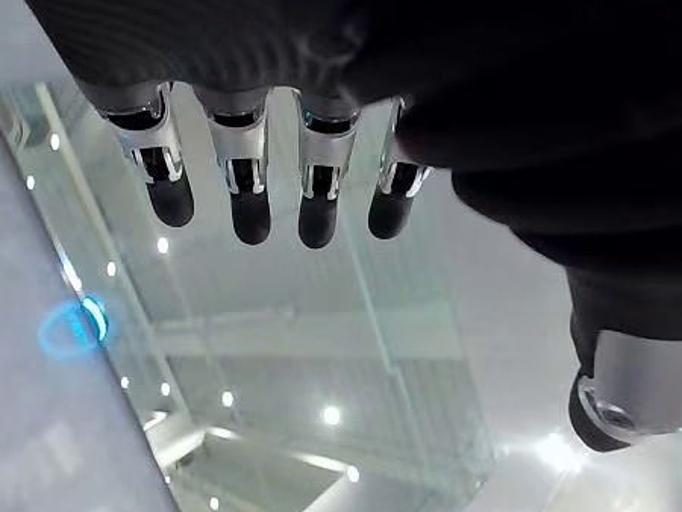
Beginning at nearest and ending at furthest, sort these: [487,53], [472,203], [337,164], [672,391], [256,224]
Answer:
[487,53] → [472,203] → [672,391] → [337,164] → [256,224]

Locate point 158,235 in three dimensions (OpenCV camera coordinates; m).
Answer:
(-0.207, -0.022, 0.519)

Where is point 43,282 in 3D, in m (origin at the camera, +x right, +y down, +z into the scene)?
(-0.284, 0.026, 0.433)

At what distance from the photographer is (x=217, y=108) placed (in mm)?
111

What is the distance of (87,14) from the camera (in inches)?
2.69

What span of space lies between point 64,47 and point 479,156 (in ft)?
0.225

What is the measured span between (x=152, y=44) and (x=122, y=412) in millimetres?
468

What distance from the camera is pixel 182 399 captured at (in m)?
0.494

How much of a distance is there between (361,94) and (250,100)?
0.180ft

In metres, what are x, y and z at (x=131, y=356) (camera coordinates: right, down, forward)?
(-0.221, 0.106, 0.469)

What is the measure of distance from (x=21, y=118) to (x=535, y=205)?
521 mm

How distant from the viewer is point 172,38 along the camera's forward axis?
72mm

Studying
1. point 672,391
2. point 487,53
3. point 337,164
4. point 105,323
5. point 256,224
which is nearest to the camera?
point 487,53

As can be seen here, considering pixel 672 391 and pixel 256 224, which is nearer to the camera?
pixel 672 391

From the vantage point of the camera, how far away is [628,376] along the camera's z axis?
0.110 meters

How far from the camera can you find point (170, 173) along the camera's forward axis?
140 millimetres

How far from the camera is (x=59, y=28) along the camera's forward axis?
0.238 feet

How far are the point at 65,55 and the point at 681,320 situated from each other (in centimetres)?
11.3

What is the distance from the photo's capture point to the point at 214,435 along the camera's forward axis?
0.510 meters

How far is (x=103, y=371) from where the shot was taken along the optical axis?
17.74 inches

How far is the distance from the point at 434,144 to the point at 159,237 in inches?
19.82

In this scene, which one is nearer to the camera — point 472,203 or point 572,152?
point 572,152

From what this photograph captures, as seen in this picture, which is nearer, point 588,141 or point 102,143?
point 588,141
